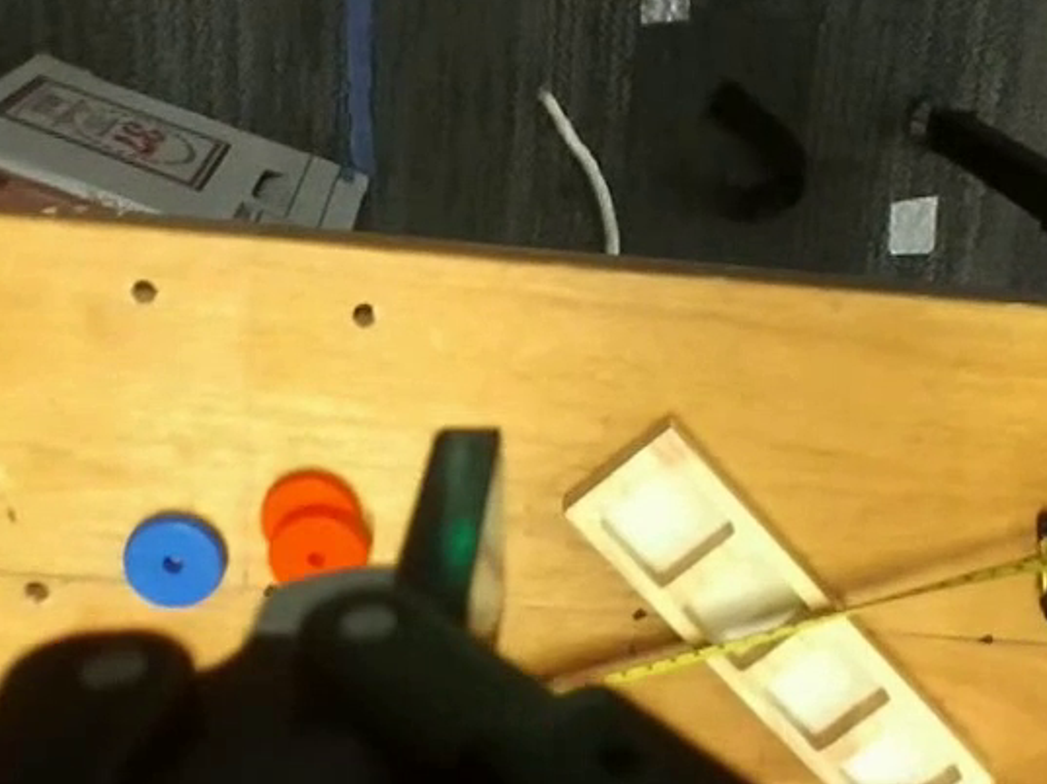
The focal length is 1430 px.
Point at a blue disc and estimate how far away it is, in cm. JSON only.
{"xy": [178, 550], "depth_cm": 54.2}
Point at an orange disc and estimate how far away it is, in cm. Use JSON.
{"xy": [326, 541], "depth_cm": 53.2}
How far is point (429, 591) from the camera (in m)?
0.123
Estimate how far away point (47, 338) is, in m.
0.523
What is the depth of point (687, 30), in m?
1.373
